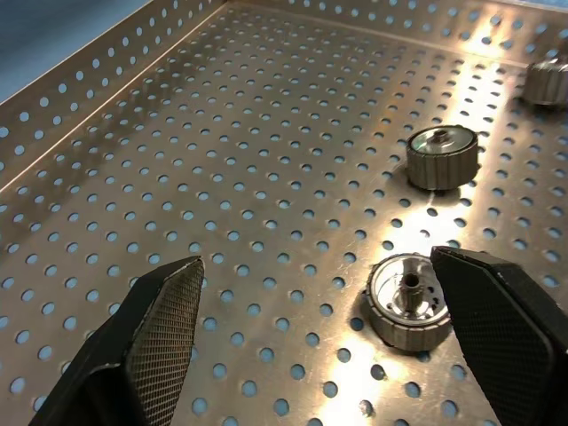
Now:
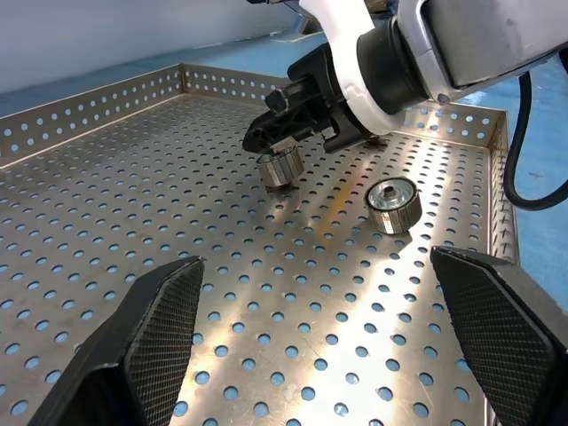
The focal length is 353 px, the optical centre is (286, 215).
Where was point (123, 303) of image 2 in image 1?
on the gripper
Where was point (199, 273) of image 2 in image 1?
on the gripper
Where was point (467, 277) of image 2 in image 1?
on the gripper
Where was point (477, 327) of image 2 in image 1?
on the gripper
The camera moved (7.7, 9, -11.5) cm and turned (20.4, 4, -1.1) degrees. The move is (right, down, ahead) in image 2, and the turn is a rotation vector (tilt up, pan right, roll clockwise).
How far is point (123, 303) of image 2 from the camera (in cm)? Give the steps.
Match in image 1: it moves with the camera, so can't triangulate
Estimated depth ~ 7.4 cm
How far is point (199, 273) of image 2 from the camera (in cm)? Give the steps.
Match in image 1: it moves with the camera, so can't triangulate
Estimated depth ~ 10.2 cm
